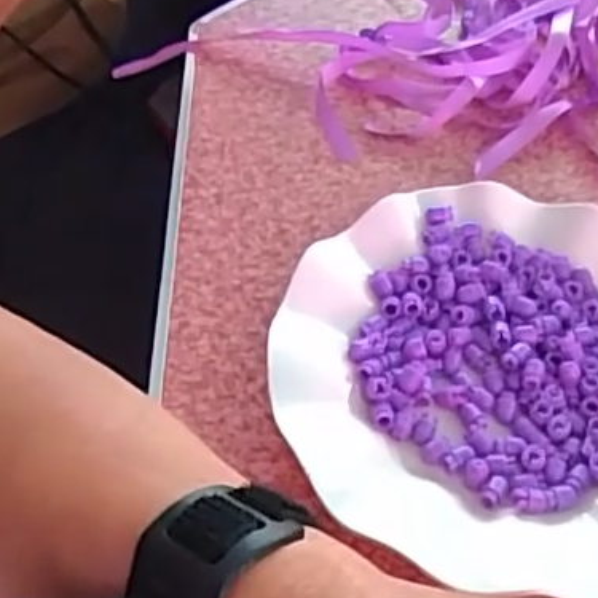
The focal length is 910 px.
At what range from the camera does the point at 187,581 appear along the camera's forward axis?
23.8 centimetres

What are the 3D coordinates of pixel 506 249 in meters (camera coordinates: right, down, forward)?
(0.091, -0.022, 0.391)

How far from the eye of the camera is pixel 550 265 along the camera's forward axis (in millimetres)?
387

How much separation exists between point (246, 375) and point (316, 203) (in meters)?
0.104

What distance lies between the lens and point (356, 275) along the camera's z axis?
38.2cm

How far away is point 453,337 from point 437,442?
0.160ft

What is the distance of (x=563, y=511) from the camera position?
0.324m

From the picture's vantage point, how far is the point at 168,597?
24.1 cm

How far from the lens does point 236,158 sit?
0.455 meters

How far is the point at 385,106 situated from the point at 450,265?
132 millimetres

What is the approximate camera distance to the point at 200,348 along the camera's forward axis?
1.243 ft

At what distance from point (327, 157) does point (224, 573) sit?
26.5cm

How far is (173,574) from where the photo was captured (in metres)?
0.241

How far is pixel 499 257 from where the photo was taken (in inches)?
15.31

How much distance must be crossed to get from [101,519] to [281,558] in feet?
0.197

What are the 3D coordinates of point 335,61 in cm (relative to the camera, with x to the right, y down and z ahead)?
(2.1, -13.4, 50.0)

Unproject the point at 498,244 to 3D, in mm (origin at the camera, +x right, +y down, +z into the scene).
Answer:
(88, -24, 392)

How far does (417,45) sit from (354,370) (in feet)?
0.759
